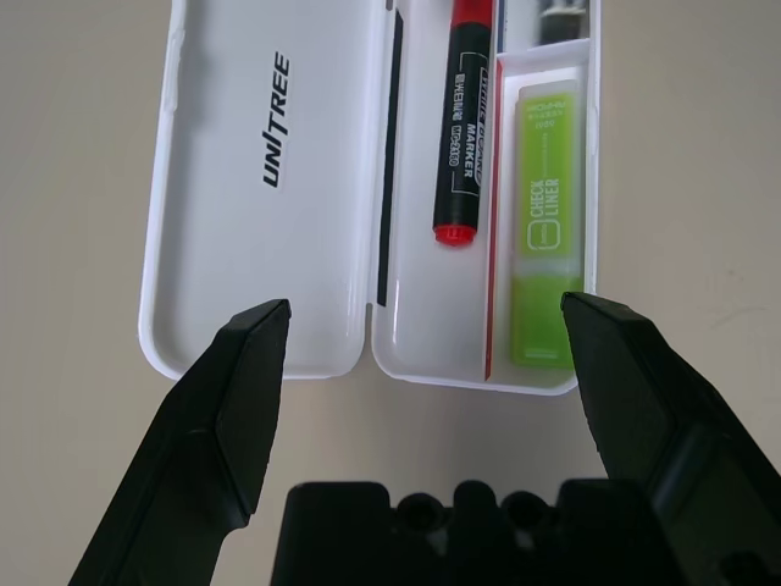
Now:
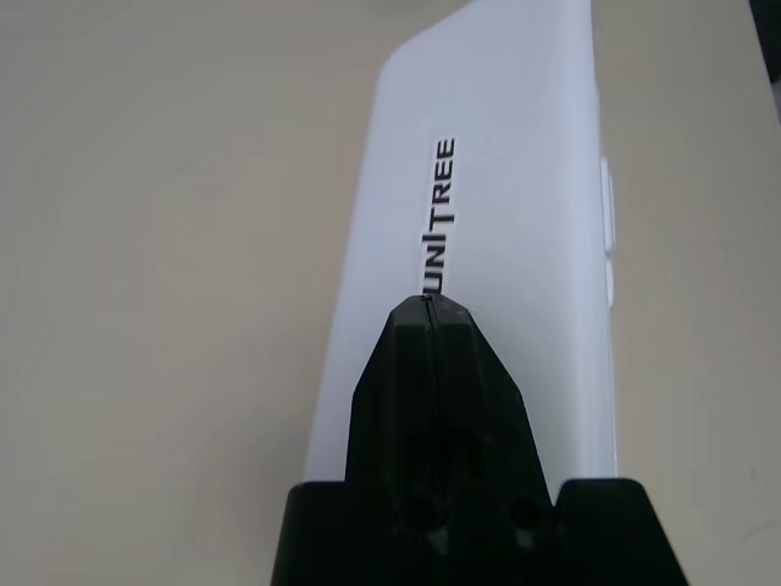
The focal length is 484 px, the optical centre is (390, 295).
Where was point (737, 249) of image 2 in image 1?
[735, 72]
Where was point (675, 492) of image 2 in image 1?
[657, 299]
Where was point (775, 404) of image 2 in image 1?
[752, 216]
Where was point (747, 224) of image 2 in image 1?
[749, 42]
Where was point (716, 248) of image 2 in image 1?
[713, 75]
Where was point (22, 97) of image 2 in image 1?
[94, 51]
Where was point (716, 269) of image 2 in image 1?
[711, 97]
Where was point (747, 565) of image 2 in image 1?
[709, 345]
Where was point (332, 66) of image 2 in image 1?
out of view
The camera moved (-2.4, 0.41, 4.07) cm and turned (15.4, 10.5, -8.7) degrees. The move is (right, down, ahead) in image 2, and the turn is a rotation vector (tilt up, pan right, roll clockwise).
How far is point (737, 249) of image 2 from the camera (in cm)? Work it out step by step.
Match in image 1: (735, 72)
Lens distortion: small
With the camera's turn undone = (735, 72) rotated by (-15.4, -10.5, 8.7) degrees = (614, 268)
Shift in x = 614 - 737 = -123 px
Pixels from centre = 614 - 390 = 224 px
Depth = (focal length · move right - pixels from centre · move ahead) / shift = (484 · (-2.4) - 224 · 4.07) / (-123) = (-1161.6 - 911.68) / (-123) = -2073.28 / (-123) = 16.9 cm
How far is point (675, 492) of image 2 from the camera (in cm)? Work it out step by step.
Match in image 1: (657, 299)
Lens distortion: small
With the camera's turn undone = (657, 299) rotated by (-15.4, -10.5, 8.7) degrees = (547, 460)
Shift in x = 547 - 675 = -128 px
Pixels from centre = 547 - 390 = 157 px
Depth = (focal length · move right - pixels from centre · move ahead) / shift = (484 · (-2.4) - 157 · 4.07) / (-128) = (-1161.6 - 638.99) / (-128) = -1800.59 / (-128) = 14.1 cm
